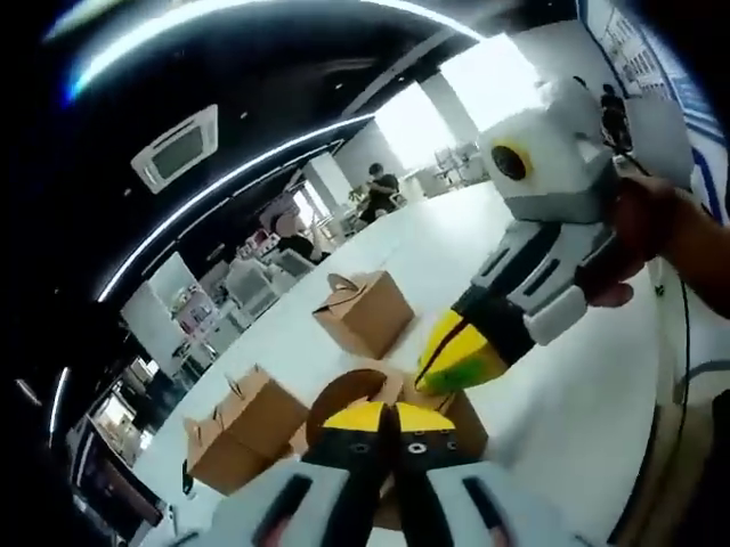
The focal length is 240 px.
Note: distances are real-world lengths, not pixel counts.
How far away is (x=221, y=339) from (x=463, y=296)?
322.1 centimetres

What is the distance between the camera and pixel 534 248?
11.9cm

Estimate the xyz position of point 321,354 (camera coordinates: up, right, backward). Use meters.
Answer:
(-0.112, -0.111, -0.415)

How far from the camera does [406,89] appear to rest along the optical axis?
3390 mm

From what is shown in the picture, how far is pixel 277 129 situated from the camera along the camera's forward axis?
9.338 ft

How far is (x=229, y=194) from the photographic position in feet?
12.695

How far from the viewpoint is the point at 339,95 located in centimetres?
290.8

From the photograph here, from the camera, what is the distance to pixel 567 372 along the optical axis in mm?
153

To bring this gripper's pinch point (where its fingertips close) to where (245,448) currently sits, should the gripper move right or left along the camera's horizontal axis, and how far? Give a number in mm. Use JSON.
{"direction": "left", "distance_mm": 169}

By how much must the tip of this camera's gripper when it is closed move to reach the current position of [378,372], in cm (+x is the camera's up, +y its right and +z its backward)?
(-0.4, 0.0, -3.5)

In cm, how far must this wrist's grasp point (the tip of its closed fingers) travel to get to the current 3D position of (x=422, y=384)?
2.5

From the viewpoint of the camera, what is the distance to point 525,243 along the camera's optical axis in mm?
125

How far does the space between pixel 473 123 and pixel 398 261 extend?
416.8 cm

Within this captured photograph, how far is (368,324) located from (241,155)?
396.3cm

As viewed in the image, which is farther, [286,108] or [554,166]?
[286,108]

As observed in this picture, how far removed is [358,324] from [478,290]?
0.190 meters

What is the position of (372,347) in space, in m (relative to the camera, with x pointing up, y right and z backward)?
(-0.071, -0.013, -0.313)

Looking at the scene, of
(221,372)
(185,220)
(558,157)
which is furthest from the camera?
(185,220)

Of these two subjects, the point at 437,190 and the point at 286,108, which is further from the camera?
the point at 437,190

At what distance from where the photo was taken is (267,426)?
0.242 m

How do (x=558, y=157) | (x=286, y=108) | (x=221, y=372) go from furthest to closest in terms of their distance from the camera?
1. (x=286, y=108)
2. (x=221, y=372)
3. (x=558, y=157)

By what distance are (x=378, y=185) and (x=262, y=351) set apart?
10.385 ft

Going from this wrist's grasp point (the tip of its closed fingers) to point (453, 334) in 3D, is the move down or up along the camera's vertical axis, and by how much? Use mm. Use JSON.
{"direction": "up", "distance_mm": 27}

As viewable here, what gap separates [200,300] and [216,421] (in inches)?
148.57

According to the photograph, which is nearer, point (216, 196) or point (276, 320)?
point (276, 320)

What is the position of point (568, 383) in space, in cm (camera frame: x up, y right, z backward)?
(-7.5, 15.4, -14.5)

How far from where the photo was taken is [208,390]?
2.030 feet
